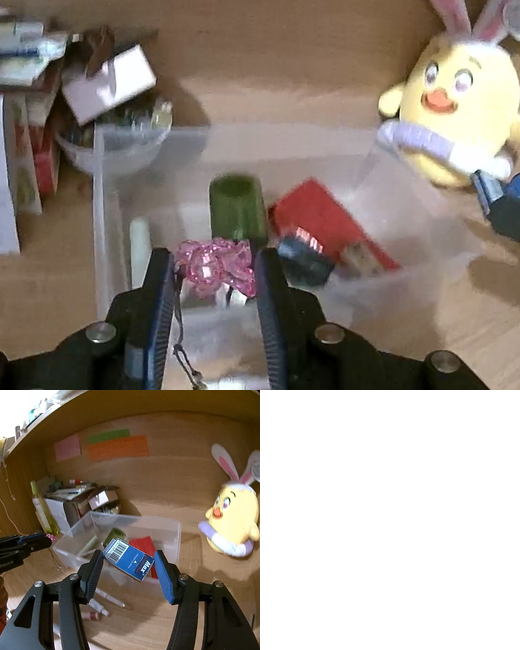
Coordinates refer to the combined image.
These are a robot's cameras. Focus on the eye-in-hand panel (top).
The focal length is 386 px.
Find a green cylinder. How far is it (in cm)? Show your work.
Position in the image: (236, 205)
Opposite edges: (210, 213), (266, 210)
Span in pixels = √((266 - 210)² + (213 - 210)²) = 56 px
Actual span ≈ 4.1 cm
Distance = focal length · actual span / span in pixels = 386 · 4.1 / 56 = 28.3 cm
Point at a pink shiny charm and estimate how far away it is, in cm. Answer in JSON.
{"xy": [216, 270], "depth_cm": 13.1}
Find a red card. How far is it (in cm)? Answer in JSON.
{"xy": [316, 212], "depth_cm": 31.3}
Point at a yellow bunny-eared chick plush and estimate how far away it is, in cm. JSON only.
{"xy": [460, 109], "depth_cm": 34.5}
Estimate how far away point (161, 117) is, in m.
0.337
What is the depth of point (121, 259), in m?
0.257
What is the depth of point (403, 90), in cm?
44.0
